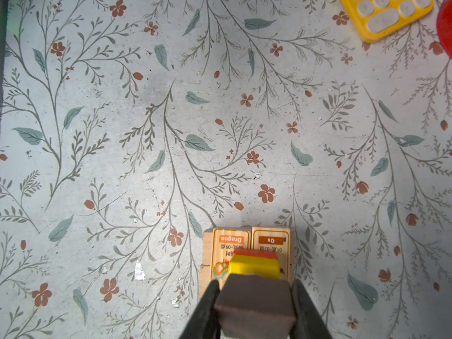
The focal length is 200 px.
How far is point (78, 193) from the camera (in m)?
0.201
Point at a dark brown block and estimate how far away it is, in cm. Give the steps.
Location: (253, 304)
Endpoints: (215, 301), (295, 315)
Size in pixels = sqrt((295 - 215)^2 + (315 - 301)^2) = 81 px
True size ≈ 3.0 cm
Depth = focal length * true size / size in pixels = 200 * 3.0 / 81 = 7.4 cm
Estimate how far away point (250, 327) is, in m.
0.076
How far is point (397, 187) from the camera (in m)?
0.196
